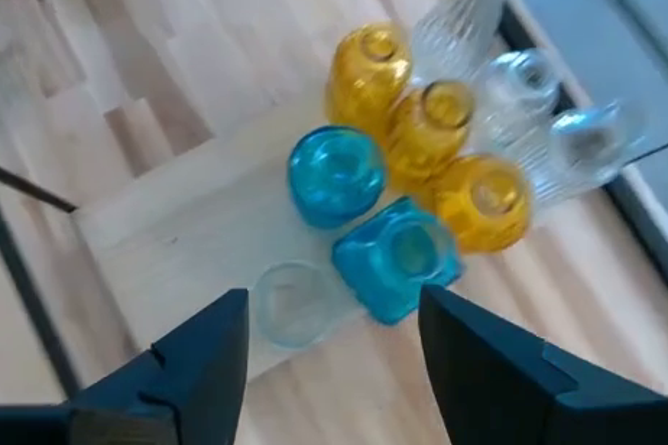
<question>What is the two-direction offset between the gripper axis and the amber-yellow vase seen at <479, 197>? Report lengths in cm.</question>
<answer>Shift 11.4 cm to the right and 3.5 cm down.</answer>
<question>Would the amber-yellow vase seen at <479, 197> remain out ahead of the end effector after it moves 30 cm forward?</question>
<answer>No.</answer>
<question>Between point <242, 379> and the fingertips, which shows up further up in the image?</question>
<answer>The fingertips are further up in the image.</answer>
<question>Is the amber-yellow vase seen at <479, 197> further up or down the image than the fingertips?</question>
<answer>In the image, the amber-yellow vase seen at <479, 197> appears further up.</answer>
